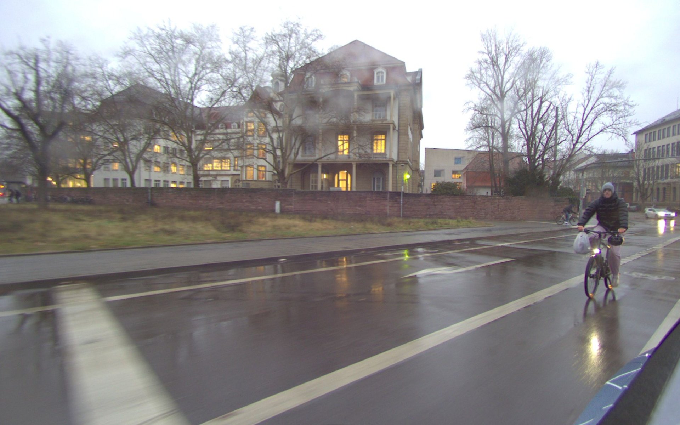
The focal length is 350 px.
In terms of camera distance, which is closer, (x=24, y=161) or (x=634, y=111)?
(x=634, y=111)

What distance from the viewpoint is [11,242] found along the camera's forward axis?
948cm

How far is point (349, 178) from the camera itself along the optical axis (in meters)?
46.4

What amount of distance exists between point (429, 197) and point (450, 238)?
17252 mm

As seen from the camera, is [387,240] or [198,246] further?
[387,240]

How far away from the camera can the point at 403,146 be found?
44.0 meters

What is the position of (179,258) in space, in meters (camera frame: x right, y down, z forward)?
(-3.92, 1.20, 8.83)

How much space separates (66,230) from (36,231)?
1326 millimetres

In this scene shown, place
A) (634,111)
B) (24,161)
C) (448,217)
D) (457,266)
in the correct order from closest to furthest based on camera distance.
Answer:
(457,266) → (448,217) → (634,111) → (24,161)

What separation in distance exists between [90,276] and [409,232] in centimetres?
1283

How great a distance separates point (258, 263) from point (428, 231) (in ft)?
35.0

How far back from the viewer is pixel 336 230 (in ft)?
51.6

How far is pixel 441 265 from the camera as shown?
29.5ft

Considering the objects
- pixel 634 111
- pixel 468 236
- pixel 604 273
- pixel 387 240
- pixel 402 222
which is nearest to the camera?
pixel 604 273

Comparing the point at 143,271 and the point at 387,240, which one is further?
the point at 387,240

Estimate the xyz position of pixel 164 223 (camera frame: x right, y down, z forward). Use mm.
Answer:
(-6572, 551, 13543)

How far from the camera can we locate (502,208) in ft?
108

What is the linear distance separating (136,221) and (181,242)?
17.9 feet

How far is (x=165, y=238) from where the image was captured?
11052mm

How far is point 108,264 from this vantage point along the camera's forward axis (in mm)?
7729

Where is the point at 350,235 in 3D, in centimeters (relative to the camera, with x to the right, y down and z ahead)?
(63, 110, 1486)

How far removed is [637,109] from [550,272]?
32.9 m

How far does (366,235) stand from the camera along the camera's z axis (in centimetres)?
1515
